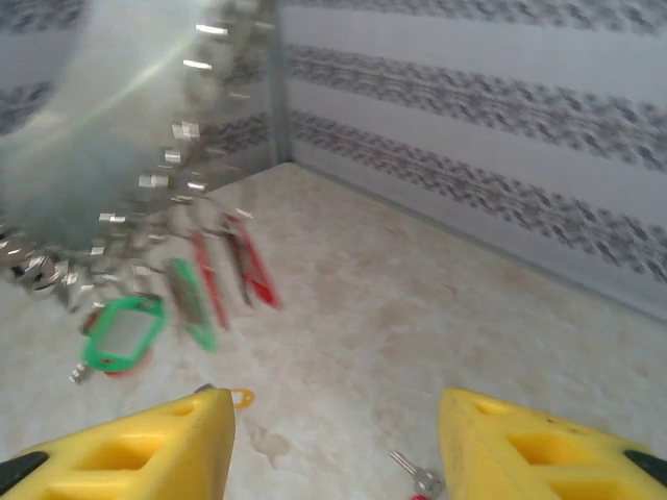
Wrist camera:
[INFO] end effector to the silver key at pixel (427, 484) axial: 16.3 cm.
[INFO] the silver key at pixel (427, 484) left-right offset: Right 8.2 cm.
